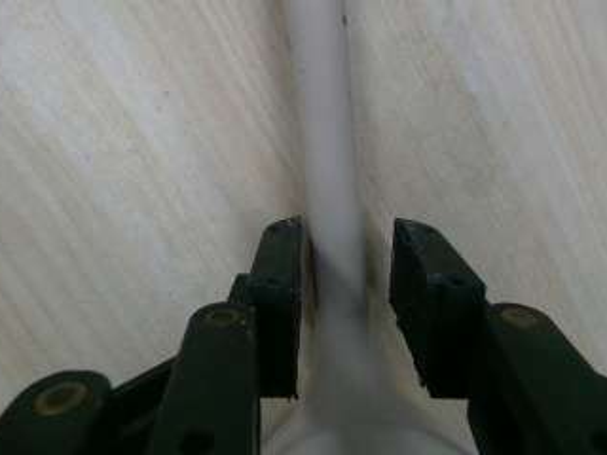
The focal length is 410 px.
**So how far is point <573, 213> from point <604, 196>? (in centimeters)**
1.0 cm

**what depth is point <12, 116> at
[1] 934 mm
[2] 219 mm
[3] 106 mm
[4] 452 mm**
3

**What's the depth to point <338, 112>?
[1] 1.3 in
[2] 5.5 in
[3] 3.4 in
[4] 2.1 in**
3

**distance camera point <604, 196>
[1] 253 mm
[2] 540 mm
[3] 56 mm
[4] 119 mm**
4

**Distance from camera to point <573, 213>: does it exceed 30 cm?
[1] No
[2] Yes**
1

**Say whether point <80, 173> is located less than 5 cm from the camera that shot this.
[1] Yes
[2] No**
2

